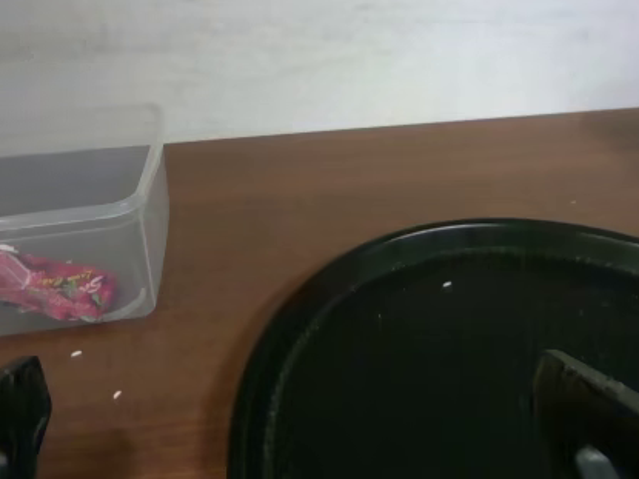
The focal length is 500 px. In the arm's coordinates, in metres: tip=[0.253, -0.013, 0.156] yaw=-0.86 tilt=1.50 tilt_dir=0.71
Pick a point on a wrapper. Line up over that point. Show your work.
Wrapper: pixel (17, 279)
Going straight down, the gripper lands: below the image
Error right in the image: about -0.176 m
Error up in the image: about 0.178 m
Image right, in the arm's axes = (cos(yaw), sin(yaw)) = (cos(-0.86), sin(-0.86)) = (0.652, -0.758)
Image up, in the arm's axes = (-sin(yaw), cos(yaw)) = (0.758, 0.652)
Move = error right * image right + error up * image up = -0.176 * (0.652, -0.758) + 0.178 * (0.758, 0.652) = (0.020, 0.249) m
New position = tip + move = (0.253, -0.013) + (0.020, 0.249) = (0.273, 0.236) m
Distance to move = sqrt(0.020^2 + 0.249^2) = 0.250 m
Already lined up (within 0.02 m)? 0.250 >= 0.02, so no
